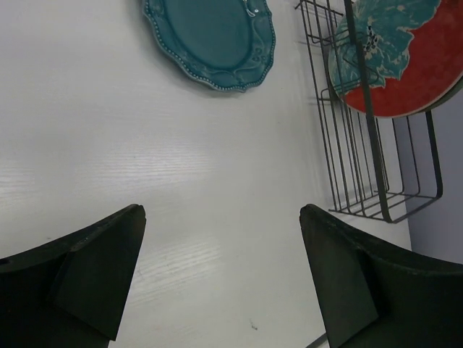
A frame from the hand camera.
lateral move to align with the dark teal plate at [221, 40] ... Left 10 millimeters.
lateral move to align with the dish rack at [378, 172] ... Right 208 millimeters.
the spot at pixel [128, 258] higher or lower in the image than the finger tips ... Lower.
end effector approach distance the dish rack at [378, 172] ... 171 millimeters.
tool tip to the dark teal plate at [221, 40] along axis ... 291 millimeters.
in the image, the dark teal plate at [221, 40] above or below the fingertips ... Above.
